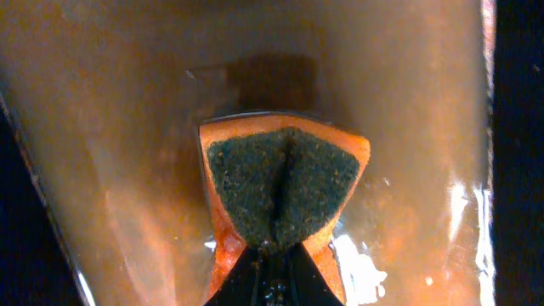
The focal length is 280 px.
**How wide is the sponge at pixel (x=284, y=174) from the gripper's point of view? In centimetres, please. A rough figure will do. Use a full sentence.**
The sponge at pixel (x=284, y=174) measures 4 centimetres across.

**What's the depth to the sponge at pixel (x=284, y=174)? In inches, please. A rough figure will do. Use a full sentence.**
Measured from the camera, the sponge at pixel (x=284, y=174) is 3 inches away.

